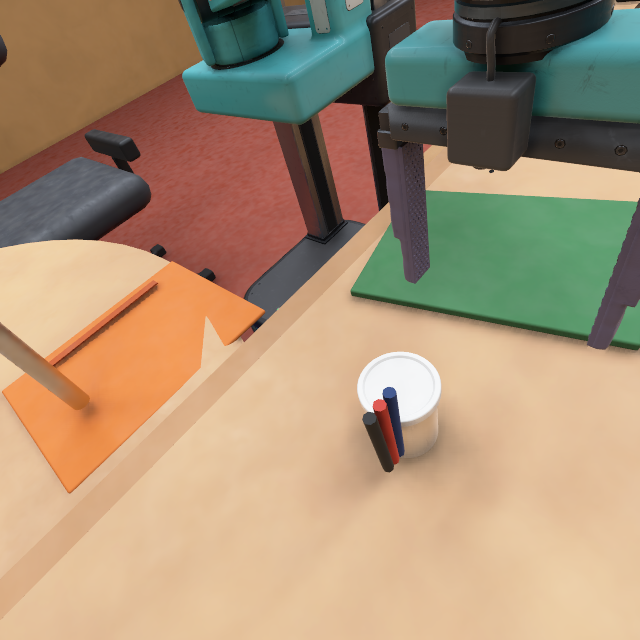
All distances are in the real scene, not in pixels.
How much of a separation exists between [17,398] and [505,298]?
28.99 inches

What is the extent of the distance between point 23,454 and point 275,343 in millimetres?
393

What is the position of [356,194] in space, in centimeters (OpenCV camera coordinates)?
(19.1, -65.6, 216.4)

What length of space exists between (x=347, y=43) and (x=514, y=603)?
87.4cm

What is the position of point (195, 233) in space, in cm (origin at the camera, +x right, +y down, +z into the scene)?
(-68.9, -47.9, 229.3)

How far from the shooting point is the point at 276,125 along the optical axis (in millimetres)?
1236

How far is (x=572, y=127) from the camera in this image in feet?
0.593

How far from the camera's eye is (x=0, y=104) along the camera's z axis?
3684mm

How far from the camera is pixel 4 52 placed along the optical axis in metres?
1.493

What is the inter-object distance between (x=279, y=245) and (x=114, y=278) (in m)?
1.243

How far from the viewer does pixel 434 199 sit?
66.4 centimetres

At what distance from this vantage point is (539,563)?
0.329 m

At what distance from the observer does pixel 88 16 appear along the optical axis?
154.38 inches

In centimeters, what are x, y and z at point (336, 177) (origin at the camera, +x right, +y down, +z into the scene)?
(9.3, -80.2, 233.1)

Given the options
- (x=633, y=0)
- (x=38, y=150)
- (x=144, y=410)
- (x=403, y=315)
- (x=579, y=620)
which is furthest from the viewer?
(x=38, y=150)

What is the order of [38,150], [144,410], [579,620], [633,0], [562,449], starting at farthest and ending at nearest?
[38,150] → [633,0] → [144,410] → [562,449] → [579,620]

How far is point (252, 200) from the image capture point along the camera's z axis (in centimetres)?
238.6

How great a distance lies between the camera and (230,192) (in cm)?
251.6

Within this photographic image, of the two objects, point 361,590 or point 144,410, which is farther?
point 144,410

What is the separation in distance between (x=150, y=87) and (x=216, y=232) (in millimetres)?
3361

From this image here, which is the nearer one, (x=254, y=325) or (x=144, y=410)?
(x=144, y=410)

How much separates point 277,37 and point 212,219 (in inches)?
62.75

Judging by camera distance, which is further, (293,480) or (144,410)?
(144,410)
